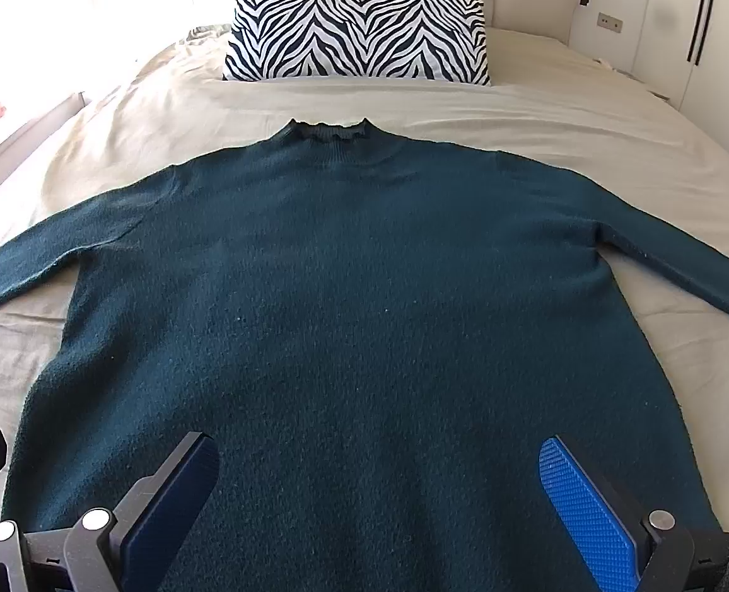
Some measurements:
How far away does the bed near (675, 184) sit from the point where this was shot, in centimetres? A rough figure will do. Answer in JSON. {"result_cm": 46}
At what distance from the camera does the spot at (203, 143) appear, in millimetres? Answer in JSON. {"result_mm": 485}
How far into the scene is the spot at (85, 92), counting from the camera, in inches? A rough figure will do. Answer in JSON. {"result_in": 54}
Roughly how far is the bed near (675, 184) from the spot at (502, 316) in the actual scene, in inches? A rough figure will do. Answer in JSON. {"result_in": 19}
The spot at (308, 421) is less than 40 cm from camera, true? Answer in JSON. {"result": true}
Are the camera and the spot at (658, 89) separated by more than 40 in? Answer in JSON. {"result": true}
